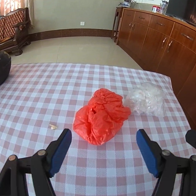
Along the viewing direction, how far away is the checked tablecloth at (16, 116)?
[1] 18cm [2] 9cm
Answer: [1] 18cm
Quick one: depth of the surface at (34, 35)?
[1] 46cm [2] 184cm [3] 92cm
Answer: [2] 184cm
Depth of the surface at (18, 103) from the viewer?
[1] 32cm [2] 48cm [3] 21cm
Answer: [3] 21cm
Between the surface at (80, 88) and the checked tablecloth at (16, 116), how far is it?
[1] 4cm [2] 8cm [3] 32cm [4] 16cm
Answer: [4] 16cm
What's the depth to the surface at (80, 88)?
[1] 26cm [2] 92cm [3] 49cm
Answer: [1] 26cm
